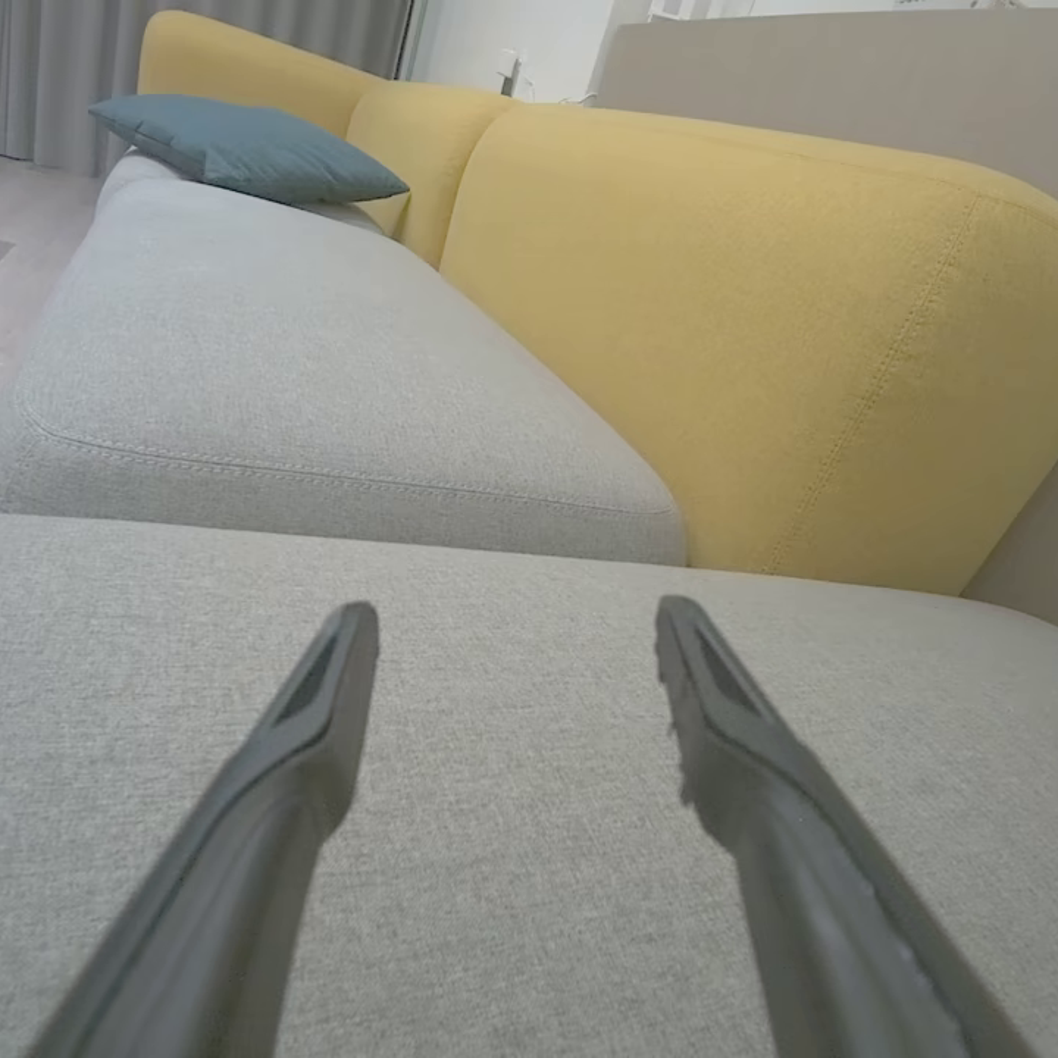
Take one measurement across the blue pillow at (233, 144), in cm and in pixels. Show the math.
Physical size ≈ 66.8 cm
Endpoints: (90, 109), (408, 188)
Size in pixels = √((408 − 90)² + (188 − 109)²) = 328 px
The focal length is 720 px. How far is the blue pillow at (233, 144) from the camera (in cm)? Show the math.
Distance from the camera = focal length × physical size ÷ size in pixels = 720 × 66.8 ÷ 328 = 146.6 cm
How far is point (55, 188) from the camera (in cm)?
252.1
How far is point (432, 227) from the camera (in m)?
1.515
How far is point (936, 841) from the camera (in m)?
0.262
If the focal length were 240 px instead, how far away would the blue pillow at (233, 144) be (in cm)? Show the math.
Distance from the camera = focal length × physical size ÷ size in pixels = 240 × 66.8 ÷ 328 = 48.9 cm
